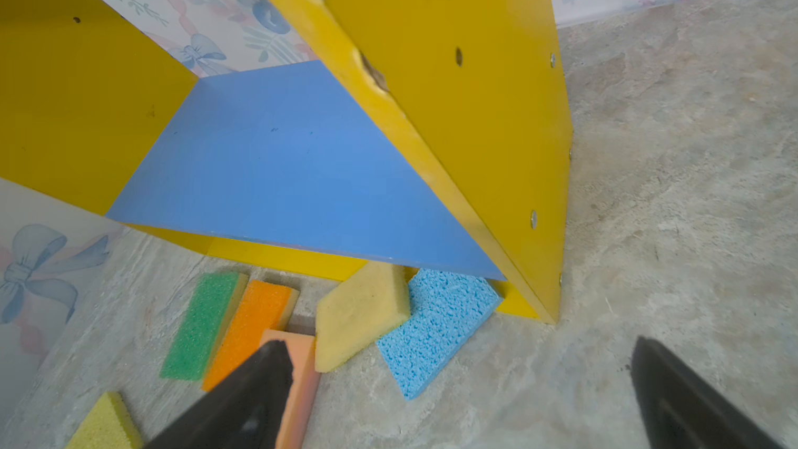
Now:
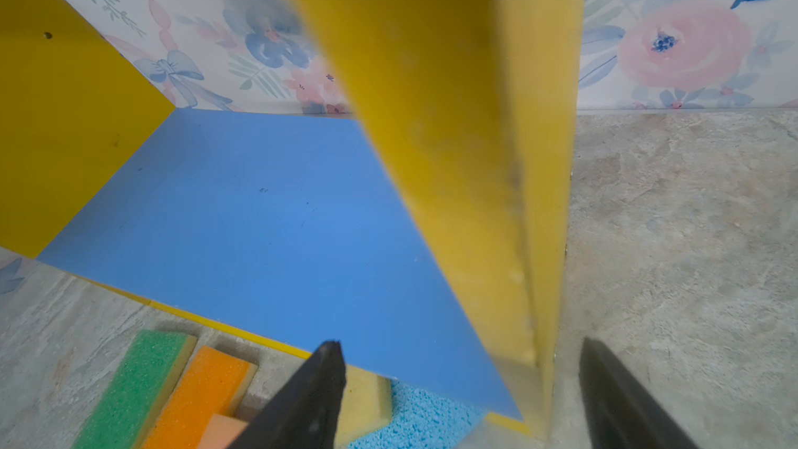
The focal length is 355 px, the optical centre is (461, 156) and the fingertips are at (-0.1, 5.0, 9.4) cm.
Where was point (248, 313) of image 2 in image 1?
[273, 229]
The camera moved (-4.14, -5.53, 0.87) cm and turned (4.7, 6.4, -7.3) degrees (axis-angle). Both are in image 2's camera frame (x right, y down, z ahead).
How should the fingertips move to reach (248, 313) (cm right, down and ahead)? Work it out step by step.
In image 1: (273, 229)
Lens distortion: small
With the camera's turn undone = (273, 229) rotated by (-4.7, -6.4, 7.3) degrees = (204, 237)
Disparity in y = 237 − 313 = -76 px
Pixels from centre = 237 − 156 = 81 px
Depth = (focal length × move down − pixels from centre × move ahead) / disparity = (355 × (-5.53) − 81 × 0.87) / (-76) = (-1963.15 − 70.47) / (-76) = -2033.62 / (-76) = 26.8 cm
Right of the camera ≈ -16.0 cm
Down from the camera ≈ 11.0 cm
Offset = (right, down, depth) − fingertips = (-16.0, 11.0, 26.8) − (-0.1, 5.0, 9.4) = (-15.9, 6.0, 17.4) cm
Between the fingers? no
